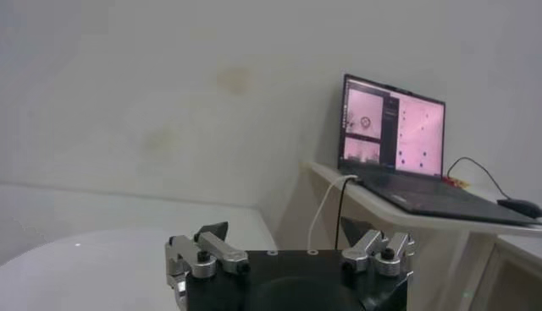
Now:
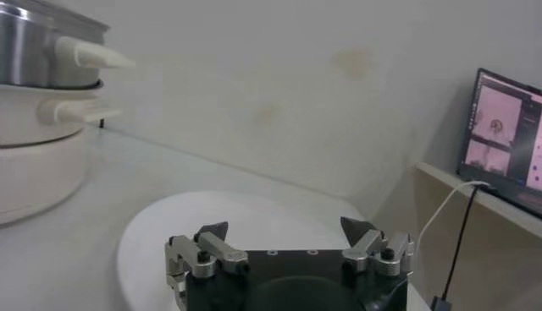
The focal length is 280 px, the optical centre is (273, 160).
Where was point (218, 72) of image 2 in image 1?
[95, 104]
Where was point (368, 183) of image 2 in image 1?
[269, 189]
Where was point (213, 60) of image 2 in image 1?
[87, 93]
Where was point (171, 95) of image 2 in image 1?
[44, 134]
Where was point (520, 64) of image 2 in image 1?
[377, 67]
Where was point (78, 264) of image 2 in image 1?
out of view
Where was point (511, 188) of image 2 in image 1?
[379, 176]
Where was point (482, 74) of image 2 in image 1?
[348, 79]
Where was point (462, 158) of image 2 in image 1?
[341, 154]
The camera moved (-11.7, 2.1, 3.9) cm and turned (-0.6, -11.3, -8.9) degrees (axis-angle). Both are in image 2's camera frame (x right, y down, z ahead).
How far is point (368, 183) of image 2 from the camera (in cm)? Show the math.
Same point in image 1: (269, 189)
Lens distortion: small
With the camera's turn undone = (269, 189) rotated by (0.6, 11.3, 8.9) degrees = (320, 190)
Disparity in x = 320 − 368 = -48 px
Pixels from centre = 320 − 273 = 47 px
Depth = (focal length × move right − pixels from centre × move ahead) / disparity = (280 × (-11.7) − 47 × 3.9) / (-48) = (-3276 − 183.3) / (-48) = -3459.3 / (-48) = 72.1 cm
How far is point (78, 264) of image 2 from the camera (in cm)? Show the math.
Same point in image 1: out of view, so can't triangulate
Depth by eye ≈ 26.9 cm
